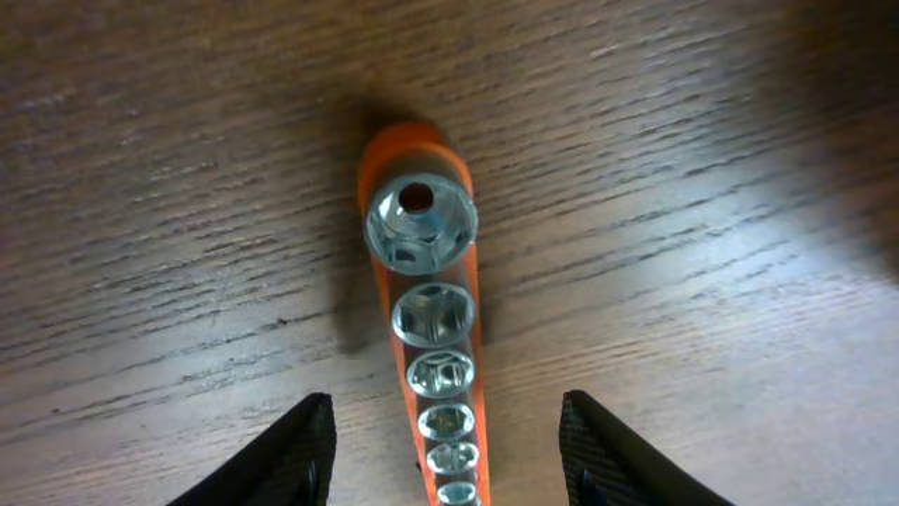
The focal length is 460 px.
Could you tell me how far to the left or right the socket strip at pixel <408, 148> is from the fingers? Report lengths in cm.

left: 0.6

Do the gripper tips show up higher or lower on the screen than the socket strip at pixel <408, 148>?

lower

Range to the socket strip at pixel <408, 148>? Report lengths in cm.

6.9

